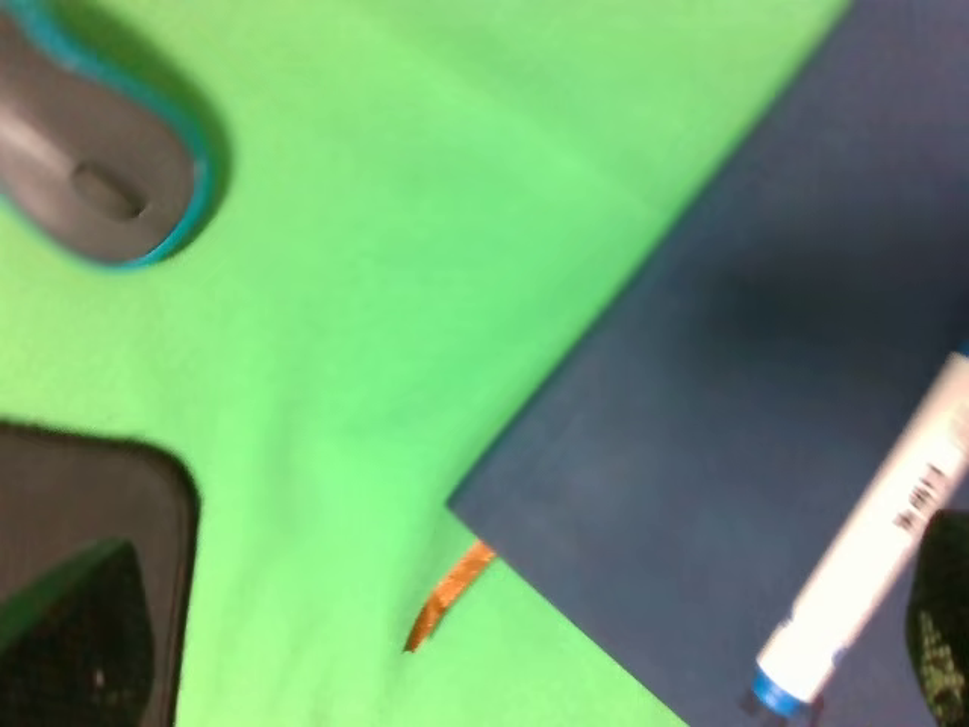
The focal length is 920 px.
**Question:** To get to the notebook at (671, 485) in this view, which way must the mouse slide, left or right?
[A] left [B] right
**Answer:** B

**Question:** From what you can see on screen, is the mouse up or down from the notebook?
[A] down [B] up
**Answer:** B

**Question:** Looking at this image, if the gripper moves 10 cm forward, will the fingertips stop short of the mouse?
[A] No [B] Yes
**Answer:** B

